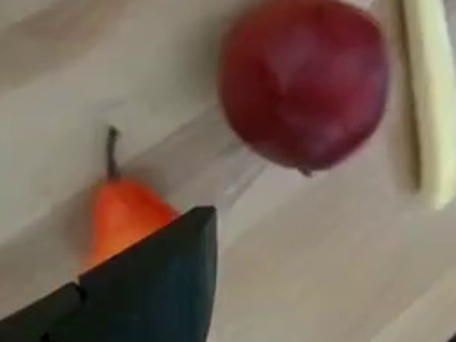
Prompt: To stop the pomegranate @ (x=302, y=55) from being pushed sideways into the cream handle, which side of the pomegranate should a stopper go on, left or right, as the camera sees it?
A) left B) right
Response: B

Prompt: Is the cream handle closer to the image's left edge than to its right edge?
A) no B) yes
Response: A

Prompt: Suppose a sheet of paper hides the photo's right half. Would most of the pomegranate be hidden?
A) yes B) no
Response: A

